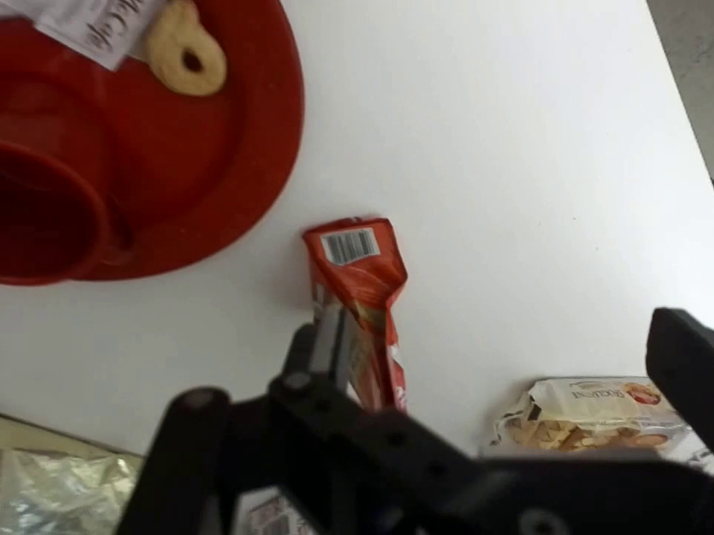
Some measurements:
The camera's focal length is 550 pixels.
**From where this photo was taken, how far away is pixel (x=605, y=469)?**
3.6 inches

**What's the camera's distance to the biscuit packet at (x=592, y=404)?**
23.2 inches

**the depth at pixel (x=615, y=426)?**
23.2 inches

